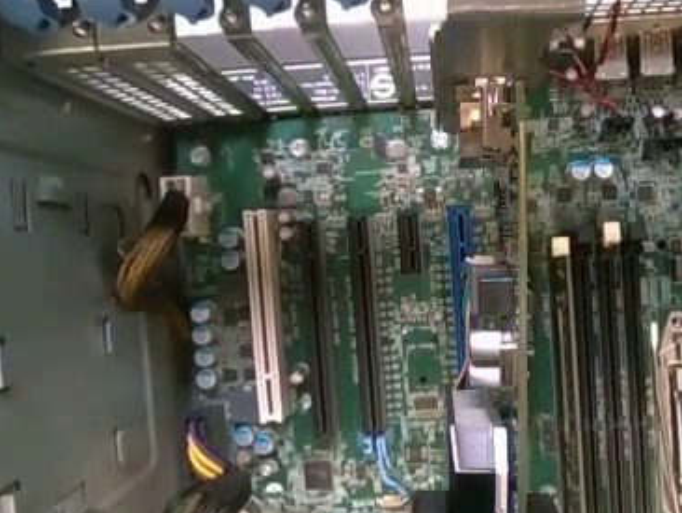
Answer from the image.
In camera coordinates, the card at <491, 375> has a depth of 0.155 metres.
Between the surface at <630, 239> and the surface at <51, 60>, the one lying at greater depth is the surface at <630, 239>.
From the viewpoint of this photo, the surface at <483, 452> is 0.141 metres away.
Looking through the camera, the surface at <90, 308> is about 0.251 metres away.
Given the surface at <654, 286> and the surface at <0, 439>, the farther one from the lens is the surface at <654, 286>.
